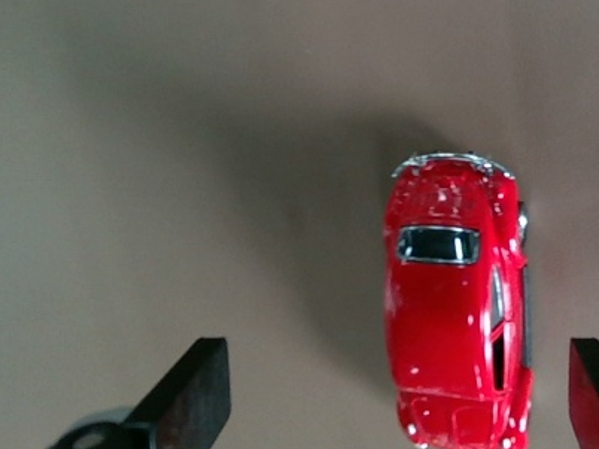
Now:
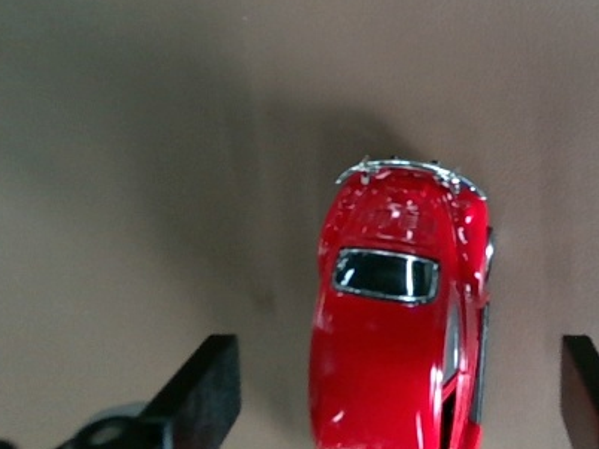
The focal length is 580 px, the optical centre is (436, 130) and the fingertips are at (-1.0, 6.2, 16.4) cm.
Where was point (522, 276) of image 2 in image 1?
[553, 239]
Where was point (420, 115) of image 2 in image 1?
[455, 113]
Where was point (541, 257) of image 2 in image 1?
[567, 222]
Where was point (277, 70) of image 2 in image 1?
[336, 88]
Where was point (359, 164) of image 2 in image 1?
[410, 159]
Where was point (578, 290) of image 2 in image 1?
out of view
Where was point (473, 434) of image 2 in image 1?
[525, 377]
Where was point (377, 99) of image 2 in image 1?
[419, 102]
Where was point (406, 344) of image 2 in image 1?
[459, 298]
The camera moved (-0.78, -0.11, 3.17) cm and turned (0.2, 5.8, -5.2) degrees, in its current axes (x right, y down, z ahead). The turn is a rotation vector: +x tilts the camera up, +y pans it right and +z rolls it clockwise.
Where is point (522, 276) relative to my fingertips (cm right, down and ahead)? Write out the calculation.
In image 1: (553, 239)
Lens distortion: small
Corrected for the turn = (553, 239) rotated by (-0.2, -5.8, 5.2) degrees = (483, 247)
Shift in x = 483 - 522 = -39 px
Pixels from centre = 483 - 436 = 47 px
Depth = (focal length * move right - pixels from centre * move ahead) / shift = (580 * (-0.78) - 47 * 3.17) / (-39) = (-452.4 - 148.99) / (-39) = -601.39 / (-39) = 15.4 cm
Right of the camera = (x - centre x) * depth / focal length = (522 - 436) * 15.4 / 580 = 2.3 cm
Down from the camera = (y - centre y) * depth / focal length = (276 - 130) * 15.4 / 580 = 3.9 cm
From the fingertips = (right, down, depth) - fingertips = (2.3, 3.9, 15.4) - (-1.0, 6.2, 16.4) = (3.3, -2.3, -1.0) cm
Is that point where the fingertips would close? no
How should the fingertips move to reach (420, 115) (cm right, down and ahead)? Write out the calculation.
In image 1: (455, 113)
Lens distortion: small
Corrected for the turn = (455, 113) rotated by (-0.2, -5.8, 5.2) degrees = (398, 114)
Shift in x = 398 - 420 = -22 px
Pixels from centre = 398 - 436 = -38 px
Depth = (focal length * move right - pixels from centre * move ahead) / shift = (580 * (-0.78) - (-38) * 3.17) / (-22) = (-452.4 - (-120.46)) / (-22) = -331.94 / (-22) = 15.1 cm
Right of the camera = (x - centre x) * depth / focal length = (420 - 436) * 15.1 / 580 = -0.4 cm
Down from the camera = (y - centre y) * depth / focal length = (115 - 130) * 15.1 / 580 = -0.4 cm
From the fingertips = (right, down, depth) - fingertips = (-0.4, -0.4, 15.1) - (-1.0, 6.2, 16.4) = (0.6, -6.6, -1.3) cm
Is that point where the fingertips would close? no
